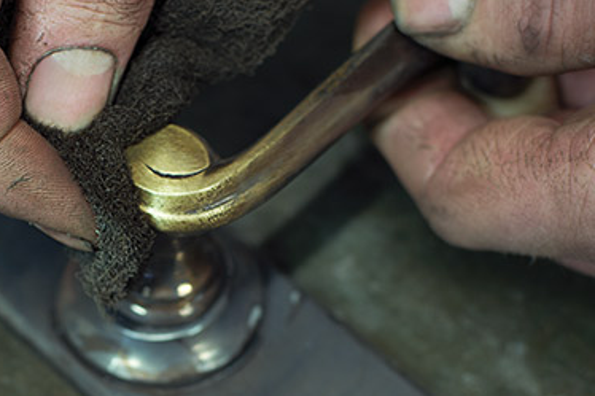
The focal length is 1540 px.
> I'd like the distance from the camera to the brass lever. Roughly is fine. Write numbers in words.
twenty-nine centimetres
